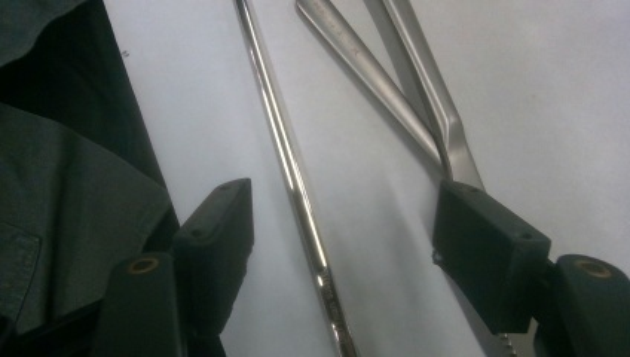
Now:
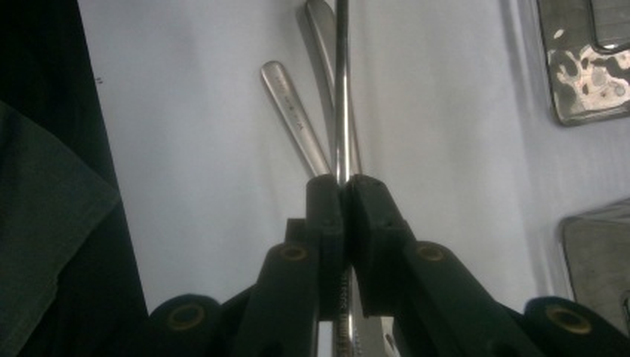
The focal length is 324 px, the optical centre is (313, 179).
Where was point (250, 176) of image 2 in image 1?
[305, 125]
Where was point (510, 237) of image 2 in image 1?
out of view
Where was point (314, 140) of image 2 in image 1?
[375, 65]
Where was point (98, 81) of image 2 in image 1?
[125, 54]
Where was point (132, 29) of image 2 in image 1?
out of view
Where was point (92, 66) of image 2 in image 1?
[117, 41]
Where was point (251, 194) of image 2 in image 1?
[310, 146]
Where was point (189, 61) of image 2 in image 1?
[214, 12]
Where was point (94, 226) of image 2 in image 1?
[151, 232]
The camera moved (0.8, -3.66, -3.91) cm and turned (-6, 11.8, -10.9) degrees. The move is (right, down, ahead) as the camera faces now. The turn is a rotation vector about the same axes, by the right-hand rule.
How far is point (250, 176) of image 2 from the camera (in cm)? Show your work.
In image 1: (305, 125)
Lens distortion: small
Corrected for the turn = (305, 125) rotated by (6, -11.8, 10.9) degrees = (251, 81)
Shift in y = 81 - 176 = -95 px
Pixels from centre = 81 - 179 = -98 px
Depth = (focal length * move down - pixels from centre * move ahead) / shift = (324 * (-3.66) - (-98) * (-3.91)) / (-95) = (-1185.84 - 383.18) / (-95) = -1569.02 / (-95) = 16.5 cm
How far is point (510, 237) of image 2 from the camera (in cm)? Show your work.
In image 1: out of view, so can't triangulate
Depth ≈ 19.5 cm
